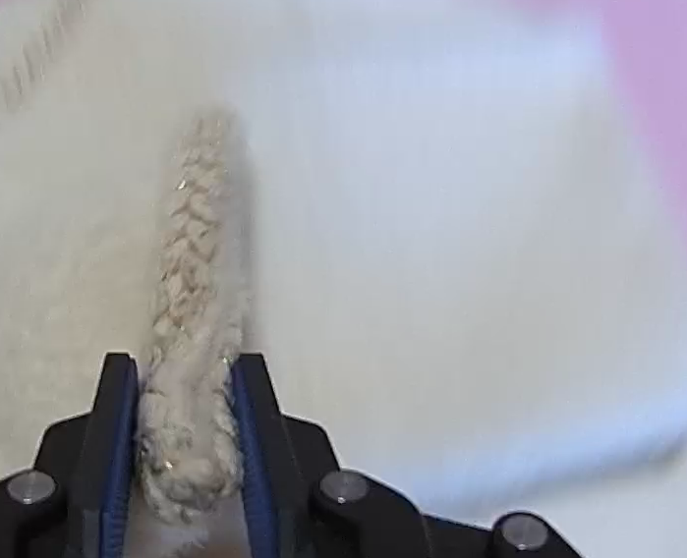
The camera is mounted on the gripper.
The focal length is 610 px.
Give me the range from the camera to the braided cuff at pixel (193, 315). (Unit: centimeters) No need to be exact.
13 centimeters
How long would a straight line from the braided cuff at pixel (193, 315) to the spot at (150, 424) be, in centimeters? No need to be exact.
3 centimeters
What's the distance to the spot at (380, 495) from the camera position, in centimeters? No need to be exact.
8 centimeters
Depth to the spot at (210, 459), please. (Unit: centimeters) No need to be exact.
11 centimeters
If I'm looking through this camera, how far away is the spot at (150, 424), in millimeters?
111 millimeters
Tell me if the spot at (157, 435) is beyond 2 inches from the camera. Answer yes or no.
yes
